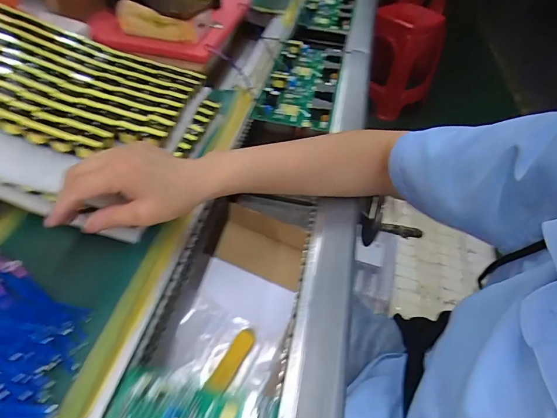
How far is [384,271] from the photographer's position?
2.770ft

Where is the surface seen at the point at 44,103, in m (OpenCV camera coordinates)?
(-0.242, -0.109, 0.363)

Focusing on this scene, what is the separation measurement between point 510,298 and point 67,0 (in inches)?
28.20

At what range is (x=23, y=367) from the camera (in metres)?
0.257

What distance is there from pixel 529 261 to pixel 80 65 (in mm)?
488

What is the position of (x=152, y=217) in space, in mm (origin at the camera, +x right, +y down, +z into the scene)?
(-109, 7, 305)

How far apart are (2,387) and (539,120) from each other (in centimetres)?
41.6

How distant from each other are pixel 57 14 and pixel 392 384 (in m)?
0.746

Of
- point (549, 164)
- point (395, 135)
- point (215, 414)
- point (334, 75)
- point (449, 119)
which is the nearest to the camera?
point (549, 164)

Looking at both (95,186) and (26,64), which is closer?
(95,186)

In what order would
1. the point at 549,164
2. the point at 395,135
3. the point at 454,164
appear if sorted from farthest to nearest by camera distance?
the point at 395,135 > the point at 454,164 > the point at 549,164

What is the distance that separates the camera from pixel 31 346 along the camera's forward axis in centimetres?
26.9

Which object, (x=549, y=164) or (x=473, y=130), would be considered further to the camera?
(x=473, y=130)

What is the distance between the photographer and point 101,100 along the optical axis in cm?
38.5

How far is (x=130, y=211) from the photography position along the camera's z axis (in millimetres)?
298

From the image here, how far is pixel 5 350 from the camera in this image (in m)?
0.262

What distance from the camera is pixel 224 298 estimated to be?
43.0 cm

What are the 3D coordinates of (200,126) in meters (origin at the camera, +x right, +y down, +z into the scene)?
(-0.097, -0.103, 0.438)

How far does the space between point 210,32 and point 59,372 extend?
25.15 inches

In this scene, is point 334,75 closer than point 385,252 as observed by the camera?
Yes

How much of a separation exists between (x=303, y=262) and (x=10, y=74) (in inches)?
14.59

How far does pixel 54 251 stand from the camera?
35.0 cm

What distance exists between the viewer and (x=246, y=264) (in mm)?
462
